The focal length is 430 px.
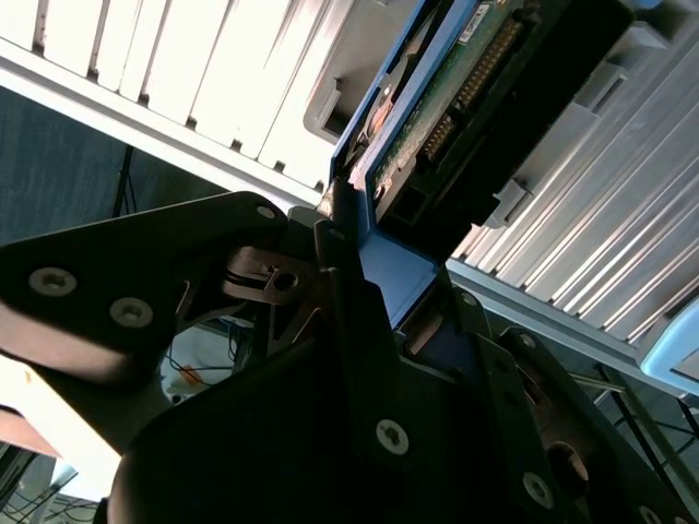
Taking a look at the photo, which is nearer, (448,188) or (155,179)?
(448,188)

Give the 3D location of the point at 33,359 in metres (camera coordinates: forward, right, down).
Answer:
(0.066, -0.048, 0.015)

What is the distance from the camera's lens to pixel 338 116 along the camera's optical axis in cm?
34.6

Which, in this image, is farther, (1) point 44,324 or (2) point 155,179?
(2) point 155,179

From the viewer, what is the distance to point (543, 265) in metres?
0.438

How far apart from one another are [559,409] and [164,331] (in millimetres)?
90

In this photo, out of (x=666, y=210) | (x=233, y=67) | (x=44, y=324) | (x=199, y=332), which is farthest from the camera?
(x=199, y=332)

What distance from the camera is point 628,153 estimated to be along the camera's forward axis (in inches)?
14.81

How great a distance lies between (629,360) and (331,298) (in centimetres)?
55.0

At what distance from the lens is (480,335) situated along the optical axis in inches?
4.00

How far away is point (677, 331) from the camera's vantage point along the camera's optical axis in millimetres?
432

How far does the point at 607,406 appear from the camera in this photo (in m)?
1.619

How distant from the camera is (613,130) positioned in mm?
365

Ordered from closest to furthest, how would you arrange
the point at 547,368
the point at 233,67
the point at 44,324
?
the point at 44,324, the point at 547,368, the point at 233,67

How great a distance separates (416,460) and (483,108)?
0.267 ft

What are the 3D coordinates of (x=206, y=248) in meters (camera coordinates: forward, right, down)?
(0.091, -0.030, -0.002)

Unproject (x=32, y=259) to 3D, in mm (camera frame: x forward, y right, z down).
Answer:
(70, -51, 0)

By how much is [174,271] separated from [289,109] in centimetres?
29.5

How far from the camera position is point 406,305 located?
13.5 centimetres

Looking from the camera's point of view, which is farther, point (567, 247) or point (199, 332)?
point (199, 332)

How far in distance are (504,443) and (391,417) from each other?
21mm

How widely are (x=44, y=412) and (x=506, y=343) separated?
0.346ft

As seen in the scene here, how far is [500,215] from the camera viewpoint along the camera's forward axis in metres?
0.374
